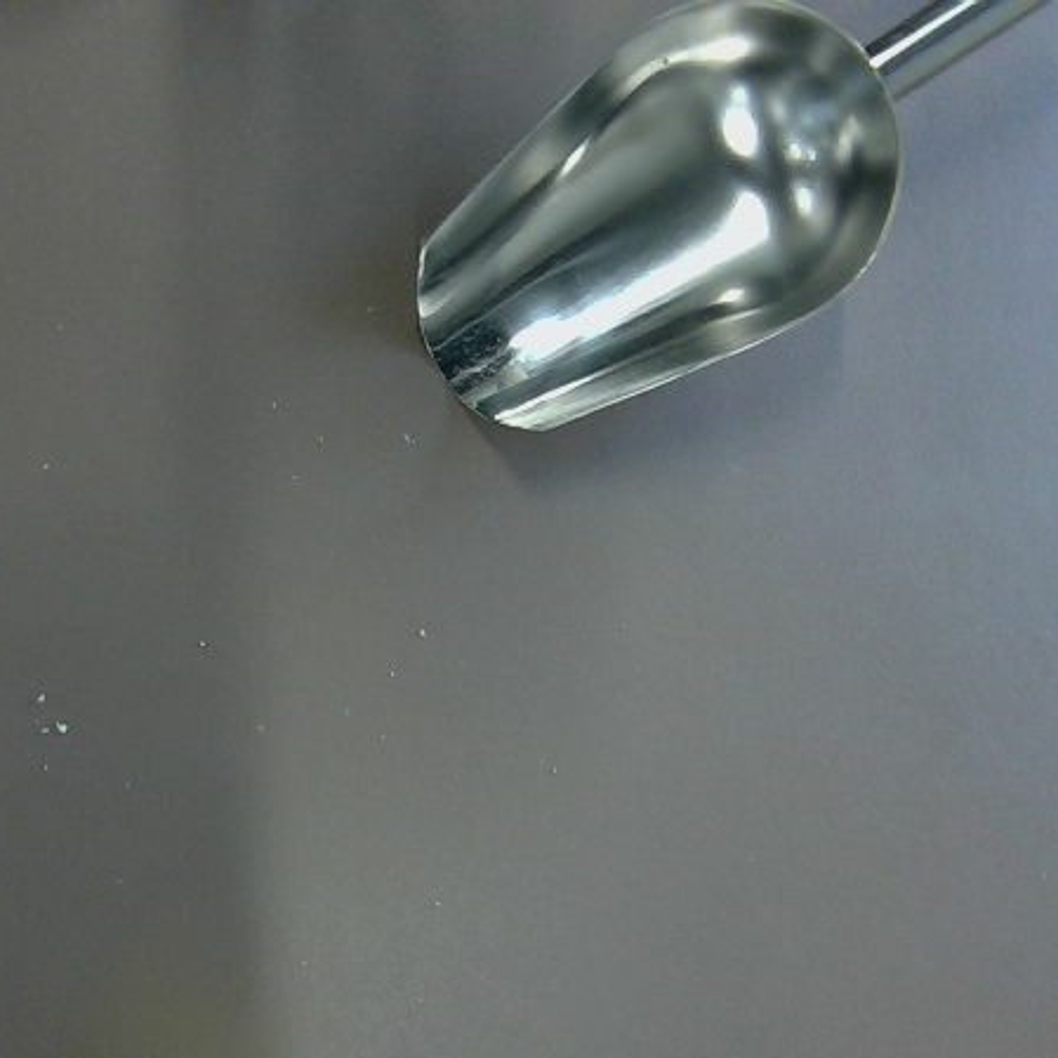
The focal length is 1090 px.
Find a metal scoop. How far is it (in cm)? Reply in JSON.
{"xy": [703, 194], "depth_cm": 32.9}
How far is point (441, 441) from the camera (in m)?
0.35
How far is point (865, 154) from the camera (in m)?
0.32
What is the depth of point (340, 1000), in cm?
34.9
